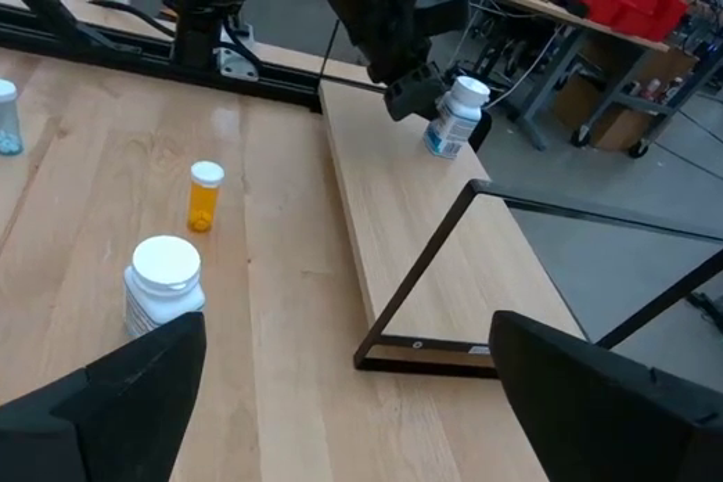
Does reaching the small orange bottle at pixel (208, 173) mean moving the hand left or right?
Left
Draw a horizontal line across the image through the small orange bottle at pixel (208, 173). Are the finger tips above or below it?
Below
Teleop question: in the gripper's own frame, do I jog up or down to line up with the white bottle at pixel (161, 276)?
Down
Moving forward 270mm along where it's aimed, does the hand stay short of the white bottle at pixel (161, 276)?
No
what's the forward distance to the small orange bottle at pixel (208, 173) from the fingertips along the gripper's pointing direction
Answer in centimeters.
26.7cm
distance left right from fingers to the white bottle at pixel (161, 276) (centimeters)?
9.2cm to the left
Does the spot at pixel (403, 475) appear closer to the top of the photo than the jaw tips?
No
